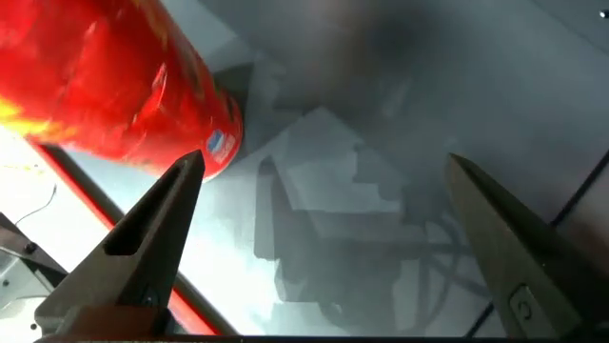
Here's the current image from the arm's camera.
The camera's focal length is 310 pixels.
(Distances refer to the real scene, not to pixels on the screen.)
distance the spot at x=569, y=229 to the spot at x=113, y=205: 12 in
distance from the spot at x=340, y=29 to the spot at x=604, y=291: 8 in
estimated depth of the spot at x=340, y=29: 9 in
point-to-point distance the spot at x=197, y=102–the spot at x=75, y=310: 4 in
sensor-to-spot at x=569, y=229 distance: 8 in
farther item, the spot at x=113, y=205 vs the spot at x=604, y=291: the spot at x=113, y=205
farthest of the spot at x=75, y=310 and the spot at x=197, y=102: the spot at x=197, y=102
lens-to-spot at x=428, y=15 distance: 9 in
